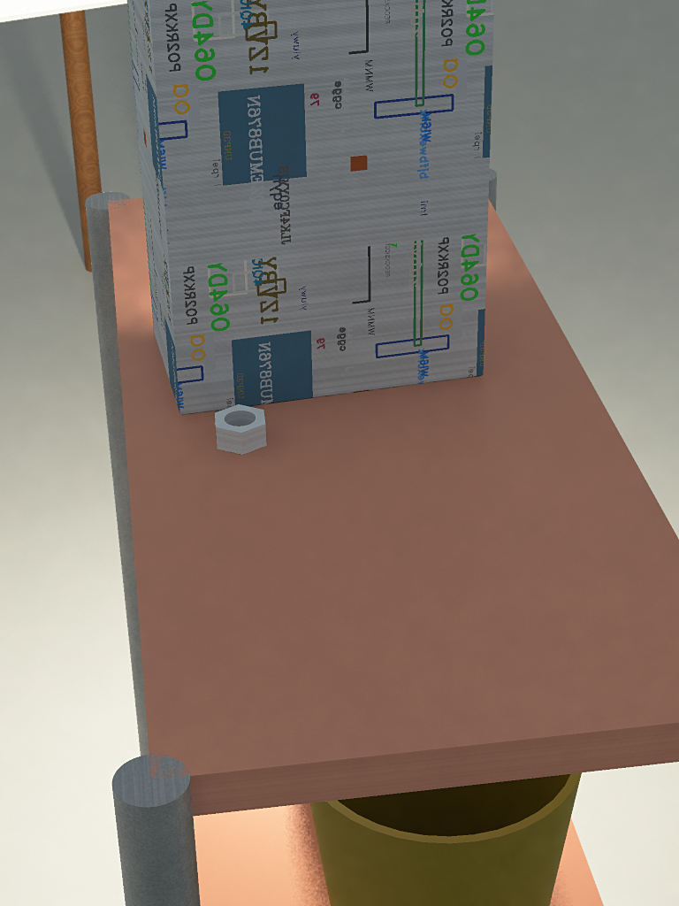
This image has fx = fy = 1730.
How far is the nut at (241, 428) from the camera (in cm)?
55.4
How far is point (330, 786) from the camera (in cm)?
43.5
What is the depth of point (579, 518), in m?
0.52
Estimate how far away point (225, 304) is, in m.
0.56
